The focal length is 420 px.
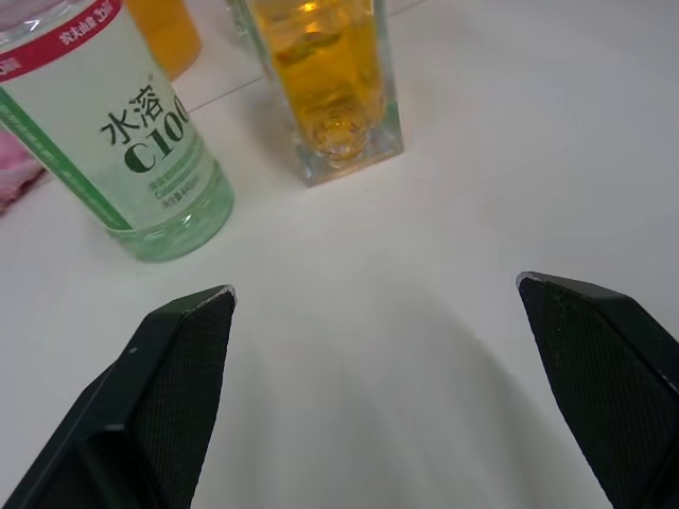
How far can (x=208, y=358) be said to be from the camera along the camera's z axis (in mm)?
83

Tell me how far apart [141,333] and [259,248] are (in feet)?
0.393

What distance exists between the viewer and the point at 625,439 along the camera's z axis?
0.215ft

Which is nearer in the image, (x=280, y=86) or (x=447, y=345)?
(x=447, y=345)

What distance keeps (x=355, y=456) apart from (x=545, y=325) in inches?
2.71

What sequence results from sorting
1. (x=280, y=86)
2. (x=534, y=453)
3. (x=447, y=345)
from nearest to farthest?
1. (x=534, y=453)
2. (x=447, y=345)
3. (x=280, y=86)

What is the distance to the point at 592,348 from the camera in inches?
2.88

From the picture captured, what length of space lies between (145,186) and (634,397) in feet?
0.560

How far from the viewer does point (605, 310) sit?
0.236 feet

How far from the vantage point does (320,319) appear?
156mm

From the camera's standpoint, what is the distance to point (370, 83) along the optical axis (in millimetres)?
181

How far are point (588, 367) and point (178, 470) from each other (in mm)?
73

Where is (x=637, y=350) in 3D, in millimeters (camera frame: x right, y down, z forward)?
(46, 15, 63)

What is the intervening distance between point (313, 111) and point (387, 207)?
0.053 metres

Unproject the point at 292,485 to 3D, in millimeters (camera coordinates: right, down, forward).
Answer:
(-13, 67, 119)

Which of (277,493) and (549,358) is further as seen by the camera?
(277,493)

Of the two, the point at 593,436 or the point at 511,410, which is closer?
the point at 593,436

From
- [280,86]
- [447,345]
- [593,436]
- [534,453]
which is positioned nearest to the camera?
[593,436]

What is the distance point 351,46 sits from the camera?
0.549 feet

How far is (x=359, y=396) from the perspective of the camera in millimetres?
135

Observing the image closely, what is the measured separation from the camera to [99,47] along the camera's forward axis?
139 mm

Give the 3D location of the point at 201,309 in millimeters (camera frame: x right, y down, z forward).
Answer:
(-27, 11, 81)

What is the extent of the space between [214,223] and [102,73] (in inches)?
3.05
